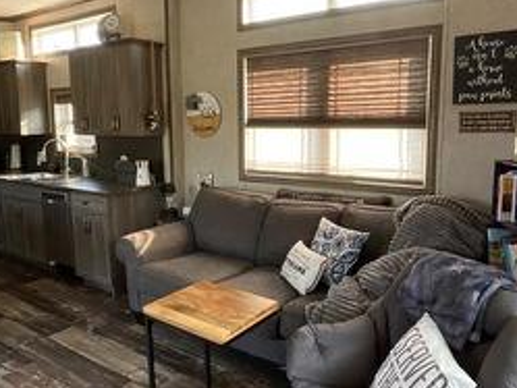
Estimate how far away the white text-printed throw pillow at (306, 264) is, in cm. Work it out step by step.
Endpoints: (315, 251), (290, 287)
Real span ≈ 27.5 cm
Span in pixels = √((315 − 290)² + (287 − 251)²) = 44 px
Focal length ≈ 430 px
Distance from the camera = focal length × real span / span in pixels = 430 × 27.5 / 44 = 268.8 cm
